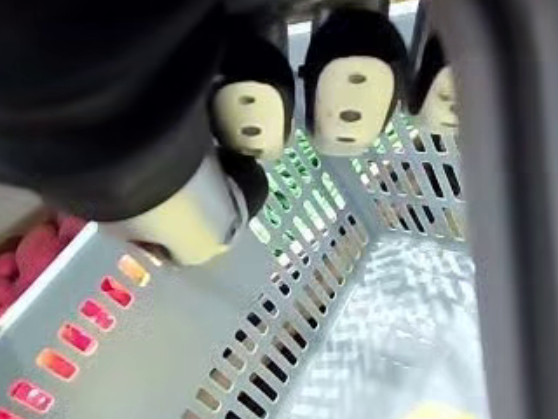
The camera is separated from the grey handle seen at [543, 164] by 4.8 centimetres.
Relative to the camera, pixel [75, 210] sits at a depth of 8.0 centimetres.
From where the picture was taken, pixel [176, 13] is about 5.8 centimetres away.
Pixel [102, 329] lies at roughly 27.5 centimetres from the camera.
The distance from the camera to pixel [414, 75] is 10.0 centimetres.
